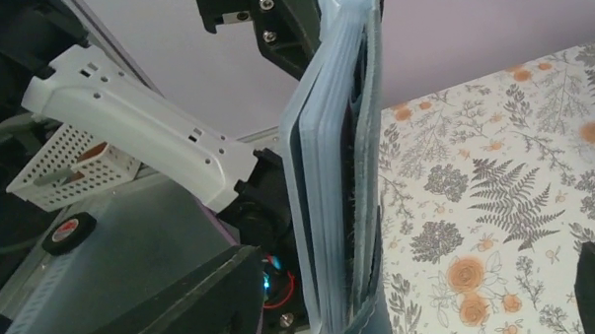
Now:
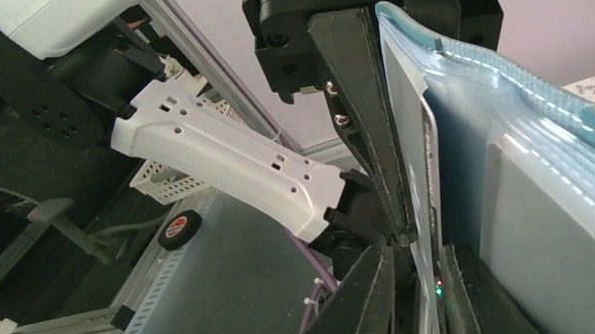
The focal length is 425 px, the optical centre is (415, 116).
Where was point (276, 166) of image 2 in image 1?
[193, 138]
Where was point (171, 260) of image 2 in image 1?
[58, 265]
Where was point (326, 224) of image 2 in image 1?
[235, 195]
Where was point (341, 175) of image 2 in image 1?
[255, 153]
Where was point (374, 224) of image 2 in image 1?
[281, 198]
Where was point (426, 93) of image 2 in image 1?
moved
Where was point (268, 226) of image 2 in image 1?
[174, 221]
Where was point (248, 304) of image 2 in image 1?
[151, 295]
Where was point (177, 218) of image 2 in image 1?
[66, 221]
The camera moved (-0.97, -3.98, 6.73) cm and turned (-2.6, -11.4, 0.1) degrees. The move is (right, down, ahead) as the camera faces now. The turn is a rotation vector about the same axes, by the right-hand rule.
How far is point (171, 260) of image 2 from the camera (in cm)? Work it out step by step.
In image 1: (58, 265)
Lens distortion: small
Without the rotation = (58, 265) rotated by (2.6, 11.4, -0.1) degrees = (187, 227)
Shift in y = 227 - 260 = -33 px
Pixels from centre = 227 - 116 = 111 px
Depth = (focal length * move down - pixels from centre * move ahead) / shift = (425 * (-3.98) - 111 * 6.73) / (-33) = (-1691.5 - 747.03) / (-33) = -2438.53 / (-33) = 73.9 cm
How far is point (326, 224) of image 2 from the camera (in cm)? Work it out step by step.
In image 1: (235, 195)
Lens distortion: small
Without the rotation = (235, 195) rotated by (2.6, 11.4, -0.1) degrees = (329, 171)
Shift in y = 171 - 224 = -53 px
Pixels from centre = 171 - 116 = 55 px
Depth = (focal length * move down - pixels from centre * move ahead) / shift = (425 * (-3.98) - 55 * 6.73) / (-53) = (-1691.5 - 370.15) / (-53) = -2061.65 / (-53) = 38.9 cm
